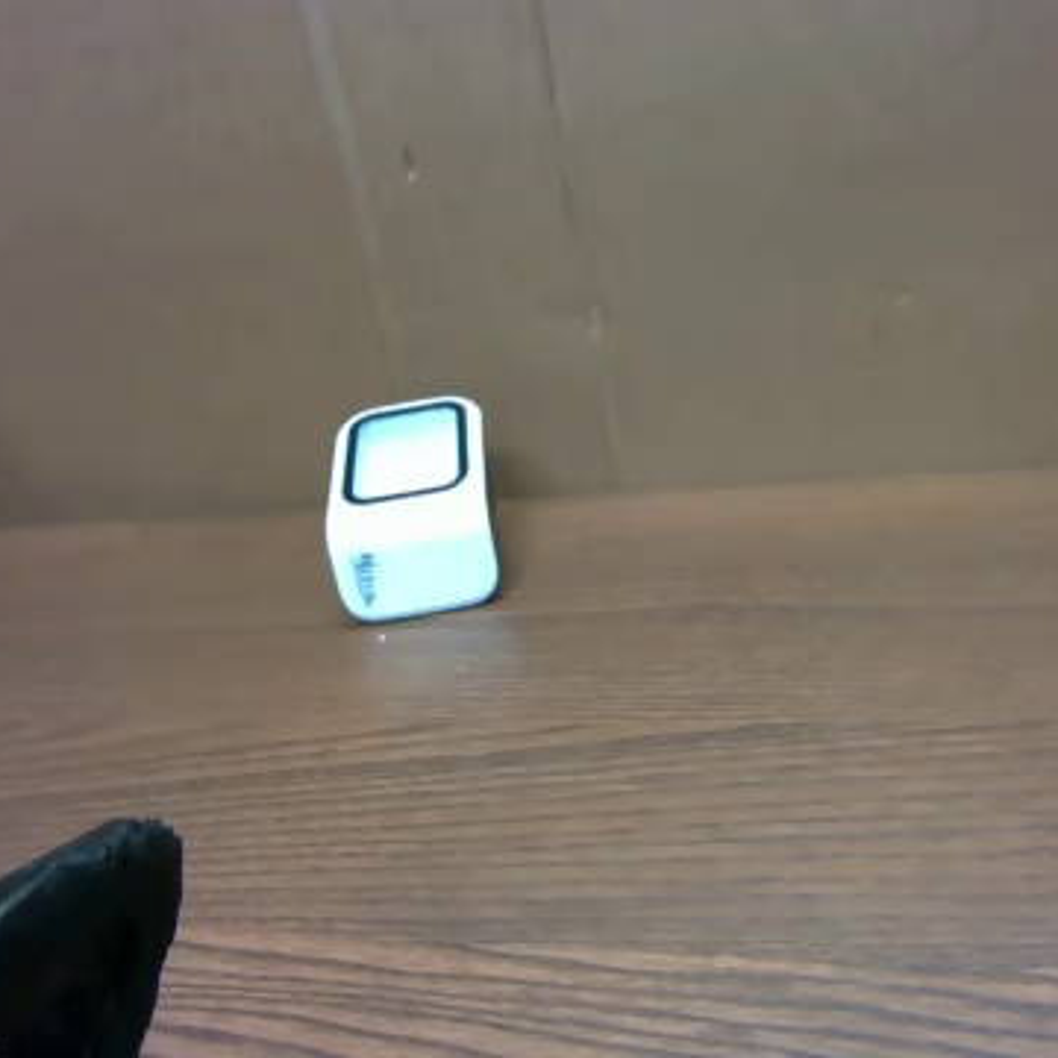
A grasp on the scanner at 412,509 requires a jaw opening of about 0.09 m.
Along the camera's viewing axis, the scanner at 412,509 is 0.51 m out.
